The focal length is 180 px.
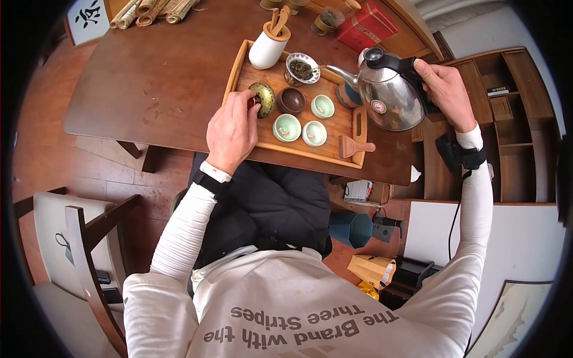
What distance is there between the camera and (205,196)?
0.273 m

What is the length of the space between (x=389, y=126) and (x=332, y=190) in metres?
0.713

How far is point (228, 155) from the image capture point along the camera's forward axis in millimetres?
284

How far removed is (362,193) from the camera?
0.915m

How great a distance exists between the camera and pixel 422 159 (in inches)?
51.98

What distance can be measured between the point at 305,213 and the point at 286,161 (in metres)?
0.169

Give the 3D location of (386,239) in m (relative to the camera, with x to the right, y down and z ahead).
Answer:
(0.908, 0.554, 1.514)

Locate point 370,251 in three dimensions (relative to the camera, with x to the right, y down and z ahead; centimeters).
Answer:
(71.9, 63.7, 145.0)

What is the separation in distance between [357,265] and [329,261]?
26.6 cm

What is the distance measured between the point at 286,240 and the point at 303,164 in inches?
8.14

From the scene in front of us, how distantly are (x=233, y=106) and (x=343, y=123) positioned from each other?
31.6 centimetres

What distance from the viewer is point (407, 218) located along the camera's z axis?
5.506 feet

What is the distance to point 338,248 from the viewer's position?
126.2 cm

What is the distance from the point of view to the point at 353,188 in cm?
99.4

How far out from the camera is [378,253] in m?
1.487

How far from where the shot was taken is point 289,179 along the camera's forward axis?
56.8cm

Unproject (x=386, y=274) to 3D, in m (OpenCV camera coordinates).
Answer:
(0.798, 0.777, 1.224)

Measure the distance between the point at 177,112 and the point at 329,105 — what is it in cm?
34.4
